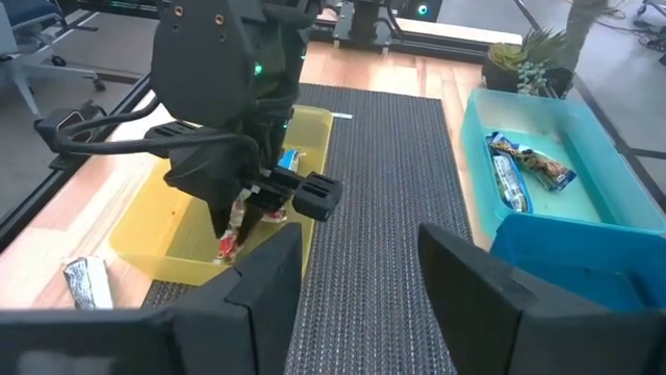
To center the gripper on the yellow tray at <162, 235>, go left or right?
The yellow tray at <162, 235>? left.
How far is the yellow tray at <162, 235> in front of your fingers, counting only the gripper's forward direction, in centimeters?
About 23.8 cm, forward only.
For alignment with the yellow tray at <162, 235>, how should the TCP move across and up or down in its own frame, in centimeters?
It's 20.3 cm left and 13.2 cm down.
